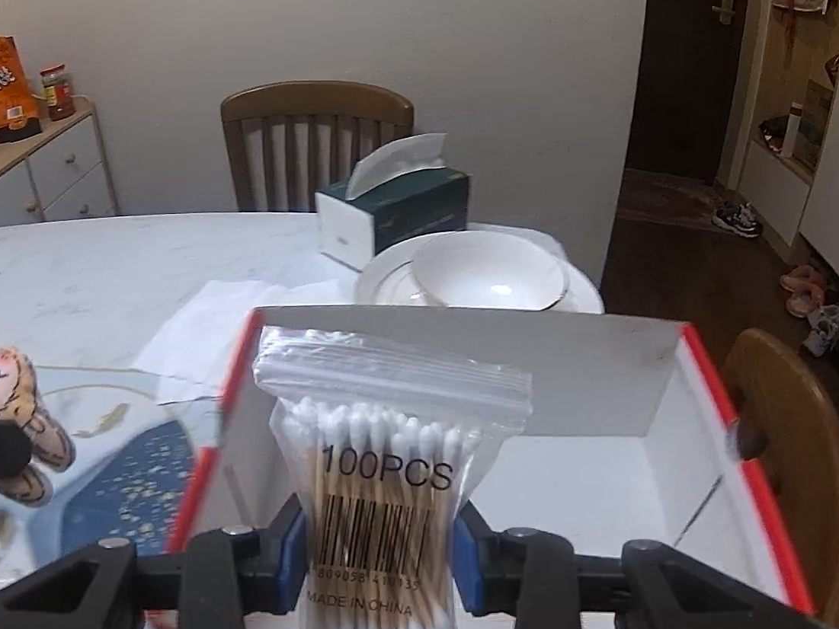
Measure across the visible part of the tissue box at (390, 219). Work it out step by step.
Real span: about 16.0 cm
Endpoints: (318, 230), (467, 208)
Span in the image = sqrt((467 - 318)^2 + (230 - 208)^2) = 151 px
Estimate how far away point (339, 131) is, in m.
1.18
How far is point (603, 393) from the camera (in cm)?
36.4
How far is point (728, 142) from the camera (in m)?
2.43
